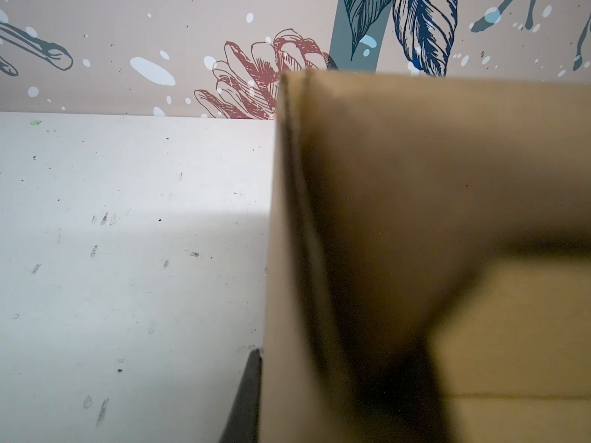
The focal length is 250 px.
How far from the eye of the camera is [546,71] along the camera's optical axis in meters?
0.504

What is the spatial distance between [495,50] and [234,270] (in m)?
0.558

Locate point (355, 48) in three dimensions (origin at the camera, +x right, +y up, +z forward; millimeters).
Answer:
(94, 261, 415)

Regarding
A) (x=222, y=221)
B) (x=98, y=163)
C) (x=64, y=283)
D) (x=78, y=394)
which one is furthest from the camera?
(x=98, y=163)

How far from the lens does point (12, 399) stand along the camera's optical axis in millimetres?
127

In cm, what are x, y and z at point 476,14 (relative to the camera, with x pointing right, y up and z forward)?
(28.0, 30.3, 42.3)

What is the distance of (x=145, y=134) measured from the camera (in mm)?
331

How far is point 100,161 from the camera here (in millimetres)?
278

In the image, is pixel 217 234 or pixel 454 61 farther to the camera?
pixel 454 61

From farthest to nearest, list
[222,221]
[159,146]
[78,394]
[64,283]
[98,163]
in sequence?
[159,146]
[98,163]
[222,221]
[64,283]
[78,394]

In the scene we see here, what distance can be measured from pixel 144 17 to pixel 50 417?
428 millimetres

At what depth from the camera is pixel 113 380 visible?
5.62 inches

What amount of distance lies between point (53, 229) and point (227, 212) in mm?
156

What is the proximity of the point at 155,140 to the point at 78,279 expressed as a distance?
0.207 m

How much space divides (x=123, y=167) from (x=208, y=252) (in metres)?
0.165

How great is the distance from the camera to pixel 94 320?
0.162 m

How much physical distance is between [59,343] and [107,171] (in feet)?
0.611

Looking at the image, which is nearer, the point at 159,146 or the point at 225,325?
the point at 225,325

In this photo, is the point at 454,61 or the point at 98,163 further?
the point at 454,61

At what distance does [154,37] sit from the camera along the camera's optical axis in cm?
34.5

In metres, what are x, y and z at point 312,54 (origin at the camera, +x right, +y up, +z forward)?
(0.025, 0.251, 0.407)

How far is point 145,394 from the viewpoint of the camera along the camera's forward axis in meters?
0.141

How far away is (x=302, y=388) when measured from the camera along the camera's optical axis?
0.411 feet
